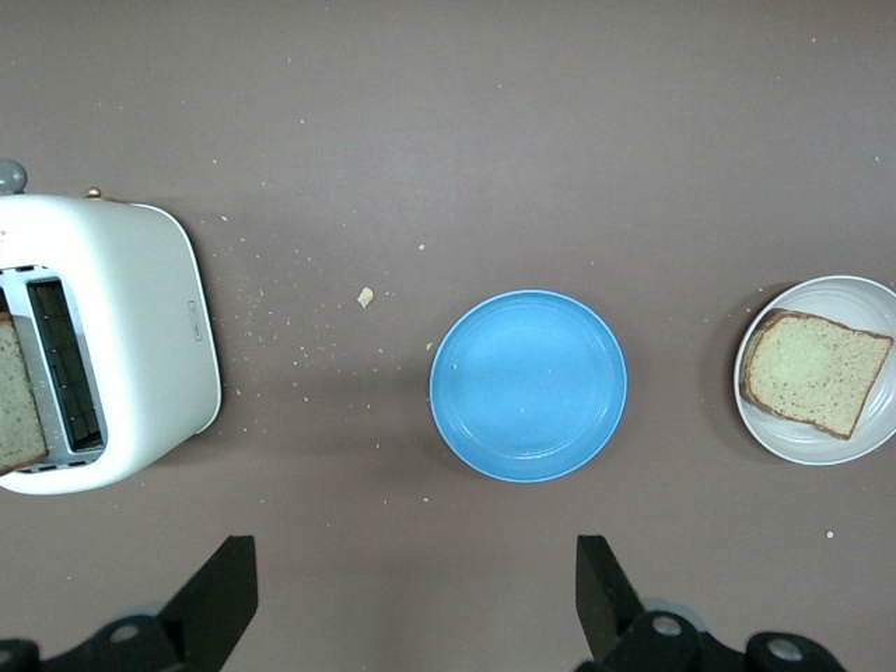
(1) At what distance from the camera does the blue plate appear? (Unit: inches) A rough figure will do.
Solution: 22 in.
(2) Planning a pinch grasp on the blue plate: how wide is it? (Unit: inches) A rough figure will do.
Solution: 8 in.
(3) For the slice located at (x=809, y=370) and the toaster, whose distance to the camera is larger?
Solution: The slice.
